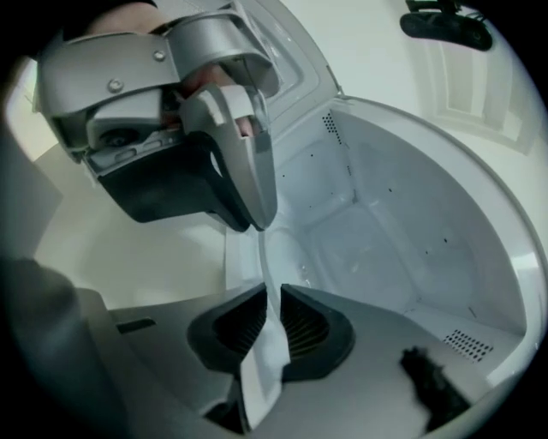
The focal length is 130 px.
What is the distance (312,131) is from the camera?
0.17 m

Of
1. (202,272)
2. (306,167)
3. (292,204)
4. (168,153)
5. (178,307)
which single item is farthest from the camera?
(292,204)

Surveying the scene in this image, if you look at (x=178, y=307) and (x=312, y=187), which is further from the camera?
(x=312, y=187)

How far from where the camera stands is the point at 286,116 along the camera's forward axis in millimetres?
155

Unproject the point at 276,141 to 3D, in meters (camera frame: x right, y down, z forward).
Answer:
(0.004, -0.122, 0.185)

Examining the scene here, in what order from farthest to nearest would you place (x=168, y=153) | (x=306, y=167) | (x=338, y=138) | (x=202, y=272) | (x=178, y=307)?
(x=306, y=167)
(x=338, y=138)
(x=202, y=272)
(x=168, y=153)
(x=178, y=307)

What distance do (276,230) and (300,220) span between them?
0.12m

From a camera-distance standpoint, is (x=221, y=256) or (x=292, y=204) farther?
(x=292, y=204)

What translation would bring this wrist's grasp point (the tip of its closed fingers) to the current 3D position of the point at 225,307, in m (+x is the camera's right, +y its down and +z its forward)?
(-0.015, -0.013, -0.057)

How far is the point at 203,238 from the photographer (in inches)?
6.28

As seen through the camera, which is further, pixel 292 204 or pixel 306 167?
pixel 292 204

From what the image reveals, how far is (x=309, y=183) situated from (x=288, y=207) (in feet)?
0.26

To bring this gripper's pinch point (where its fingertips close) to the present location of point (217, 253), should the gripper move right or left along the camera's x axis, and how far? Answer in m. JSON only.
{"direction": "left", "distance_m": 0.072}

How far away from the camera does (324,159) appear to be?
0.701 feet

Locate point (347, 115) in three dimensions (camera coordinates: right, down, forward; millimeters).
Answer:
(87, -125, 118)

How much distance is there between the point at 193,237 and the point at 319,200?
270mm

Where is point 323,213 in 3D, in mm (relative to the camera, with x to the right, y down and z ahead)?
(135, -17, 345)

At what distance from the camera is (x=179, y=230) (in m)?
0.14

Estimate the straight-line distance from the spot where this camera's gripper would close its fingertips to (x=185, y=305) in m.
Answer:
0.07

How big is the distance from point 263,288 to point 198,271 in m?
0.10

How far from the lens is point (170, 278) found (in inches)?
4.12

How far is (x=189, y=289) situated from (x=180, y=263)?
0.099 feet

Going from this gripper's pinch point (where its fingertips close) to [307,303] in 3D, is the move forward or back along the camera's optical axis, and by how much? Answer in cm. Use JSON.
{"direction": "back", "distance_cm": 5.1}

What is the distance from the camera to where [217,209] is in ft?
0.37

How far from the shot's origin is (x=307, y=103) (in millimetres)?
141

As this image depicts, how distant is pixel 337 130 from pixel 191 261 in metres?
0.27

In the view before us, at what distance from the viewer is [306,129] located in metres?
0.17
